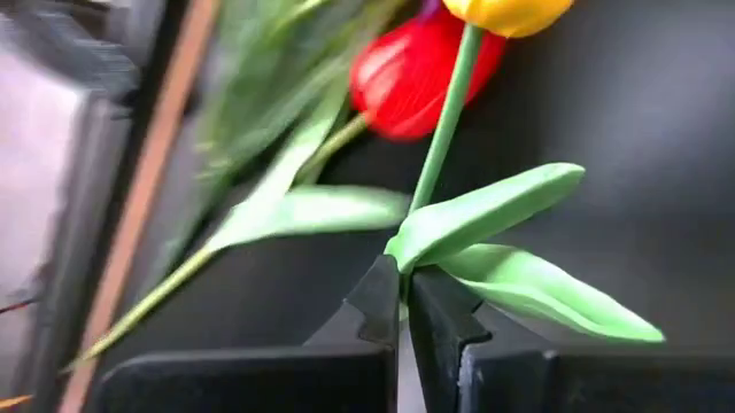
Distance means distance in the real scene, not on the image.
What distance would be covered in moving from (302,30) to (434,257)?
4.01 inches

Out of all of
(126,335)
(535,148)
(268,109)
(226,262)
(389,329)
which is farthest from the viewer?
(126,335)

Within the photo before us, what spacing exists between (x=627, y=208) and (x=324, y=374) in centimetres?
12.2

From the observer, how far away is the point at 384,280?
0.09 m

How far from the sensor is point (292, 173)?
15.6 centimetres

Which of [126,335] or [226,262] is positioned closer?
[226,262]

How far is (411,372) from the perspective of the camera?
0.16 metres

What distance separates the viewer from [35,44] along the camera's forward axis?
6.17 inches

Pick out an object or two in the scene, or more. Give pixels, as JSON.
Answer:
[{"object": "yellow tulip", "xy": [504, 12]}]

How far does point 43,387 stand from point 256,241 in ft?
0.75

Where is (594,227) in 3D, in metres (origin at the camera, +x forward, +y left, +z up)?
(0.123, -0.073, -0.007)

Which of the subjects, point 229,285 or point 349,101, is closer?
point 349,101

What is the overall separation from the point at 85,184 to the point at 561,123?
0.767 ft

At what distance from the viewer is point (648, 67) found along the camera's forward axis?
10.9 cm

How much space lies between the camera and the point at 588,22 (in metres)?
0.11

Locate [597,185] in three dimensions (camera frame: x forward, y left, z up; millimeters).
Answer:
(120, -73, 7)

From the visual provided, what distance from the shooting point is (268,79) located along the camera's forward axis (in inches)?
6.03

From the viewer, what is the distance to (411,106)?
0.12 metres
